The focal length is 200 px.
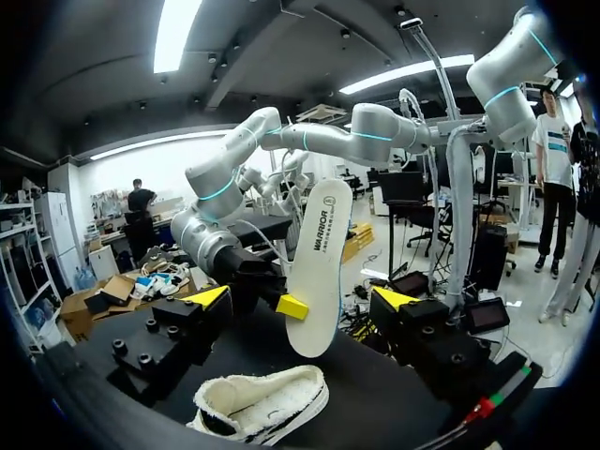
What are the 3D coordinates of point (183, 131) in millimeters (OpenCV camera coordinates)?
(-2624, -1956, 3500)

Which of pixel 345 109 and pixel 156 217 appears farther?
pixel 345 109

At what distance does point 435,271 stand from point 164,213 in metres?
4.793

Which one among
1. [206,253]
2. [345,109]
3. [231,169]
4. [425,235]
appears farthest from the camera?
[345,109]

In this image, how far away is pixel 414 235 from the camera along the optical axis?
2669 millimetres

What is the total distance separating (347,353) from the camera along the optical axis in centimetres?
29.2

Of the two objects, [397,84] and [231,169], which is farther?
[397,84]

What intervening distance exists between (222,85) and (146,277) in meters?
3.311

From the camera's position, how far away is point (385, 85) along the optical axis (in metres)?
3.463

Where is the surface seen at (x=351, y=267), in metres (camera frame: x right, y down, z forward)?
(0.564, 0.547, 2.186)

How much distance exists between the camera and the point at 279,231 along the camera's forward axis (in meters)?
1.464

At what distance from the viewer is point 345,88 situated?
2.937 meters

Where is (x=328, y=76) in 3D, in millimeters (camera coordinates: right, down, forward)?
(605, -3268, 3619)

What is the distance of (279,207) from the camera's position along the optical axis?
205.7cm

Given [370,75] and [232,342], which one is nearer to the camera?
[232,342]

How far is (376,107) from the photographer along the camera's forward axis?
0.448 m

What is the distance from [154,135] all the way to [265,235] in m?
3.864

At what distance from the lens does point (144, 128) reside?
2.846 meters

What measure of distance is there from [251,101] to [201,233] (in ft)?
16.759

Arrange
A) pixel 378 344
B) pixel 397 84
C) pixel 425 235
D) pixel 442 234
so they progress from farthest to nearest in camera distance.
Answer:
pixel 397 84, pixel 425 235, pixel 442 234, pixel 378 344

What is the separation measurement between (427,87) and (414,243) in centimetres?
358.1

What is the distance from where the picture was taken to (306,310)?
0.796 ft

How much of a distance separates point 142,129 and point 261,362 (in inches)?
183.56
